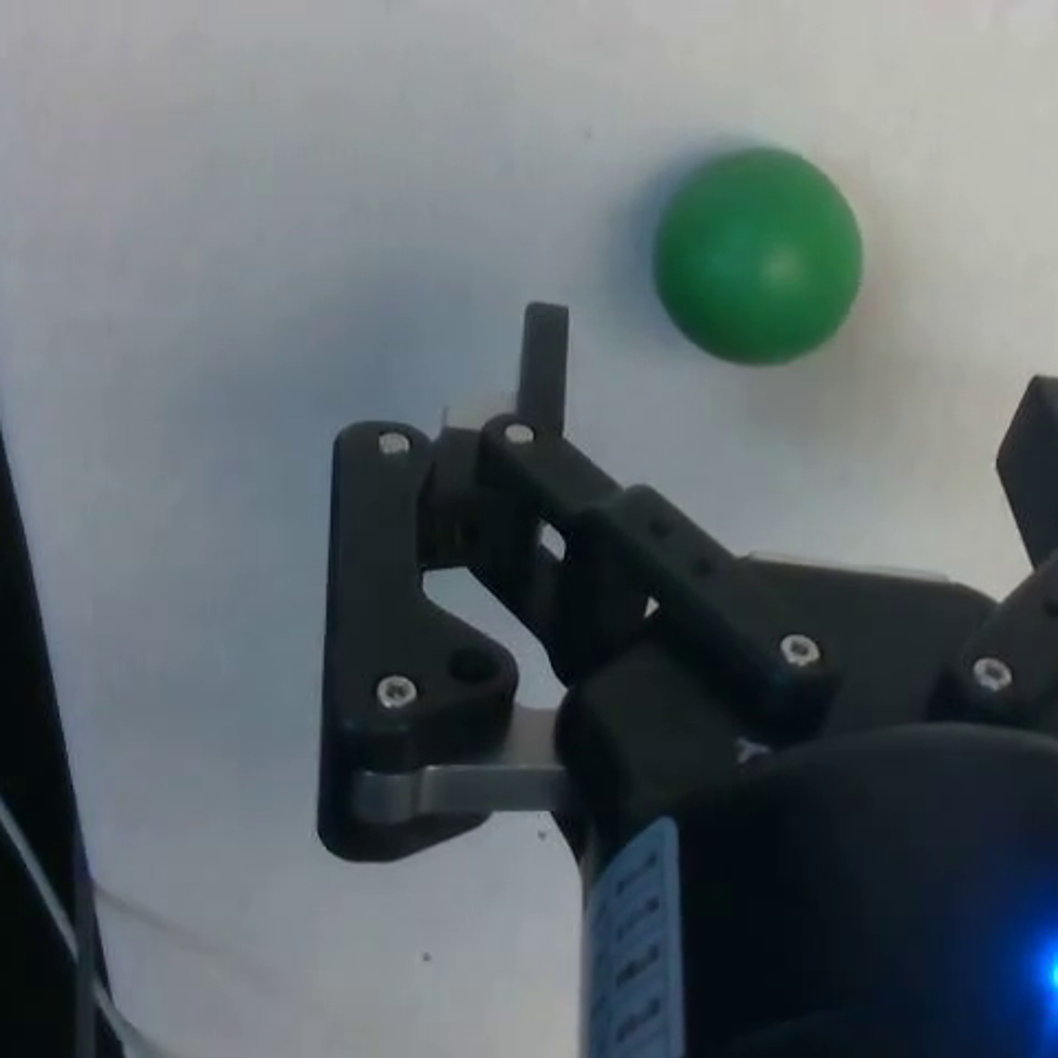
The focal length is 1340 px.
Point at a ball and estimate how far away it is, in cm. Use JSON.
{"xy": [759, 252], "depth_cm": 26.1}
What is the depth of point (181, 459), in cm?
35.2
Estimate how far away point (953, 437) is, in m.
0.328
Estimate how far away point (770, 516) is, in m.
0.348
